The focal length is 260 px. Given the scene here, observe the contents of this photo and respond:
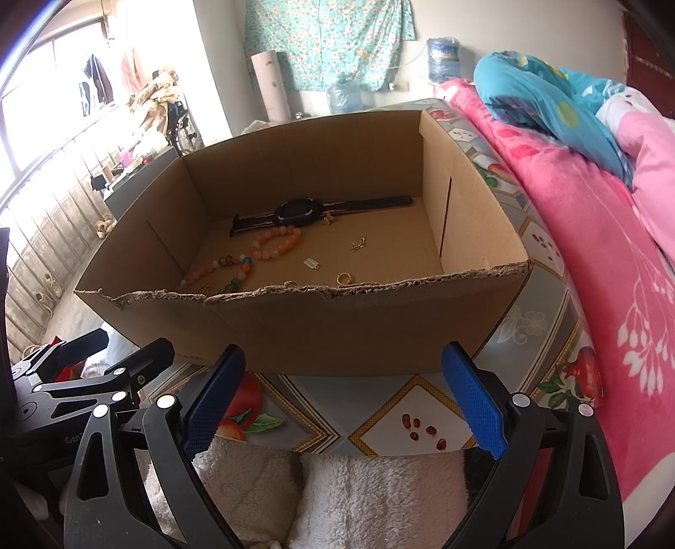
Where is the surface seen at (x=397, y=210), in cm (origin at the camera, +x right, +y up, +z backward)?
(5.8, 7.2, -27.5)

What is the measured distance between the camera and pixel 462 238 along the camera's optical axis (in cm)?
15.3

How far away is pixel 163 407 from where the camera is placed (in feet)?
0.201

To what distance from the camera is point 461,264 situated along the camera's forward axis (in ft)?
0.521

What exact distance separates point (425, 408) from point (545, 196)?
28.9 cm

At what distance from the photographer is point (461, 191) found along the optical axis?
14.6 centimetres

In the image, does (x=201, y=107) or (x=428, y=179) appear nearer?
(x=428, y=179)

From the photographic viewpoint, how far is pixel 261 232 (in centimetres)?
29.0

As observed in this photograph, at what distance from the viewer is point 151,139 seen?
1230 millimetres

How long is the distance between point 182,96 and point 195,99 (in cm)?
23.6

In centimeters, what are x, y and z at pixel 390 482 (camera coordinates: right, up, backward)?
(3.0, -13.4, -12.8)

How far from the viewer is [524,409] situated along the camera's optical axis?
0.199 feet

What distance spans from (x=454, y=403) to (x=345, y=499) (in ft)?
0.328

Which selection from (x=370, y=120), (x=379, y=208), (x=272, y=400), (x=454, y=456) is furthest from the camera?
(x=379, y=208)

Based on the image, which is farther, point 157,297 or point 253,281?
point 253,281

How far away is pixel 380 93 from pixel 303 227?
2.073 meters

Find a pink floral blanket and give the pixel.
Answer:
(591, 237)

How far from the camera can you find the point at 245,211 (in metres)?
0.312
